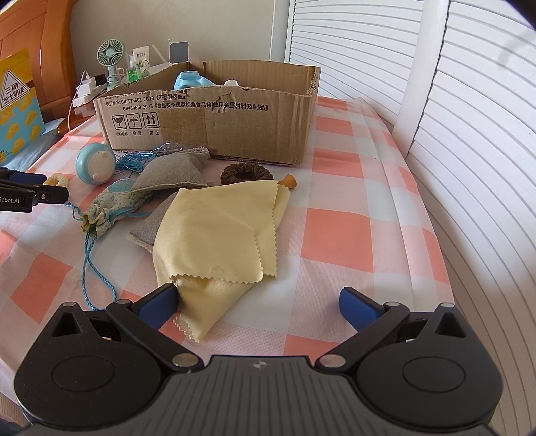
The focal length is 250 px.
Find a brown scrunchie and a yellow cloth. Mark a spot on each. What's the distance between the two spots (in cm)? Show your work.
Brown scrunchie: at (237, 173), depth ≈ 22.4 cm
Yellow cloth: at (214, 242), depth ≈ 15.4 cm
Gap in the image plane ≈ 6.0 cm
Depth gap = 22.4 − 15.4 = 7.0 cm
Distance = √(gap in the image plane² + depth gap²) = √(6.0² + 7.0²) = 9.2 cm
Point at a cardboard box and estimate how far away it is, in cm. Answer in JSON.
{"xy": [259, 120], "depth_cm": 21.6}
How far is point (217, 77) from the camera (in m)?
0.408
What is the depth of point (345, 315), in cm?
12.8
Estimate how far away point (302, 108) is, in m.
0.198
